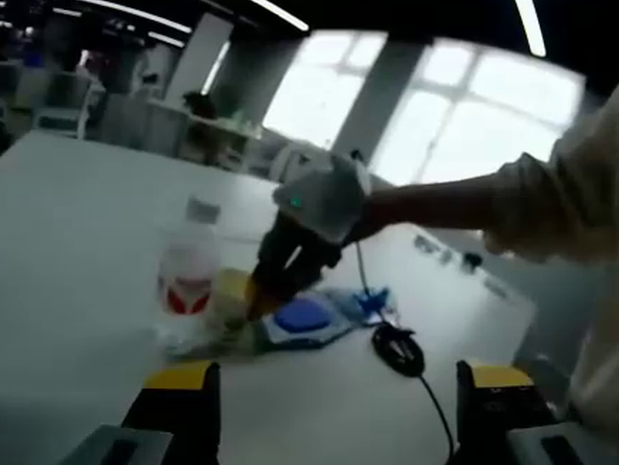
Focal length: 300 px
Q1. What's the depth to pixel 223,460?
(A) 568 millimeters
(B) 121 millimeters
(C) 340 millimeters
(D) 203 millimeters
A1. (D) 203 millimeters

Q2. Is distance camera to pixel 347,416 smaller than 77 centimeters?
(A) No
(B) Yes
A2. (B) Yes

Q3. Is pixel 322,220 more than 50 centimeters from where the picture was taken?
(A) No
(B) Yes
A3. (A) No

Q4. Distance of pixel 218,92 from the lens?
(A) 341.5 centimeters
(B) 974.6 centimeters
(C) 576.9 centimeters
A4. (C) 576.9 centimeters

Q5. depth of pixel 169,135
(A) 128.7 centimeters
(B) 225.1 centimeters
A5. (A) 128.7 centimeters

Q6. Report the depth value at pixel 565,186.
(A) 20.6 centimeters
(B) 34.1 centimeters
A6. (A) 20.6 centimeters

